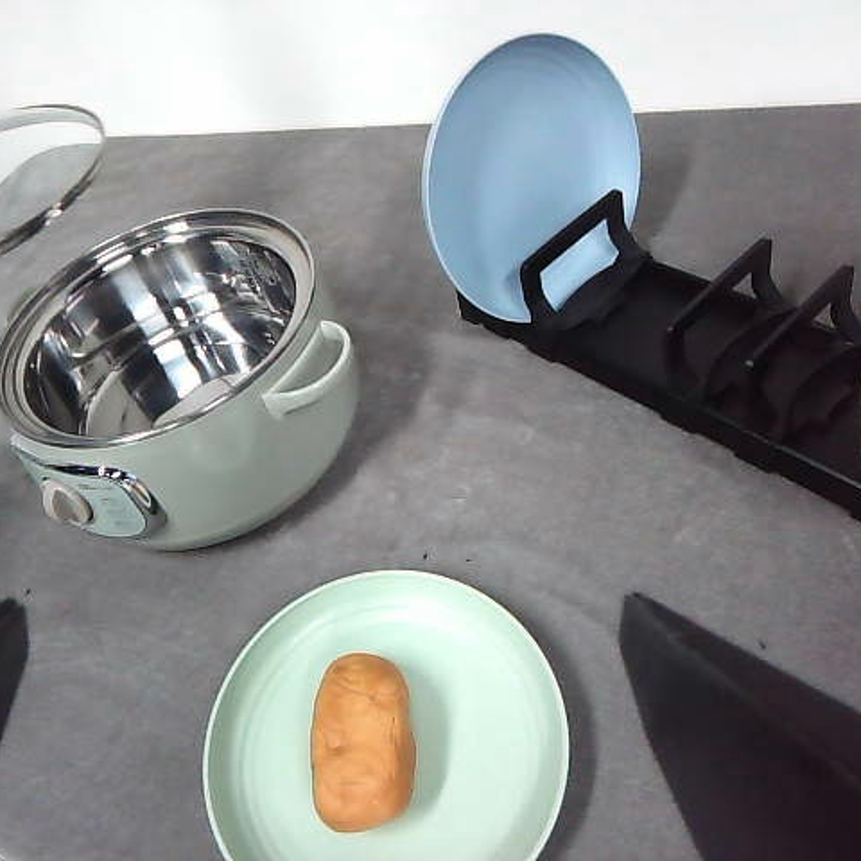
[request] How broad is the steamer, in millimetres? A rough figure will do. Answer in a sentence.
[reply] For the steamer, the width is 219 mm.
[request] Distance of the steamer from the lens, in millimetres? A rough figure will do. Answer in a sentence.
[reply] The z-distance from the camera to the steamer is 655 mm.
